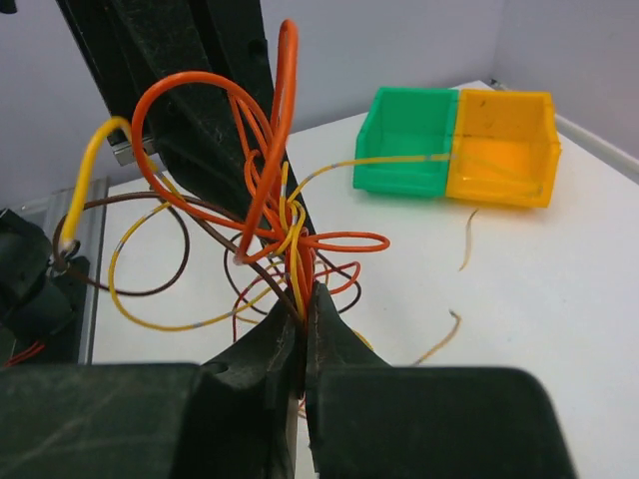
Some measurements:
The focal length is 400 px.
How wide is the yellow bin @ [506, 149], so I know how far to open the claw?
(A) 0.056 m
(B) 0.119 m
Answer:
(B) 0.119 m
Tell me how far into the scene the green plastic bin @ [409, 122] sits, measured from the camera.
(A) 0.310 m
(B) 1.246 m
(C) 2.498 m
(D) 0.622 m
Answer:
(D) 0.622 m
